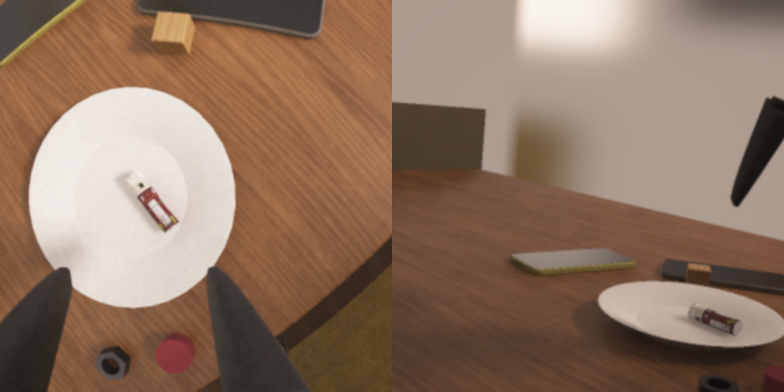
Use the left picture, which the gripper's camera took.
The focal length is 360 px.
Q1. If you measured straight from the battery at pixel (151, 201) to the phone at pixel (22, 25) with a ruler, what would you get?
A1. about 220 millimeters

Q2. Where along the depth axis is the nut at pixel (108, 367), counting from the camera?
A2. about 283 millimeters

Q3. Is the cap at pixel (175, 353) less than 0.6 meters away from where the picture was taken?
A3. yep

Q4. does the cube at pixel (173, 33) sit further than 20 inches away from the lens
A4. nope

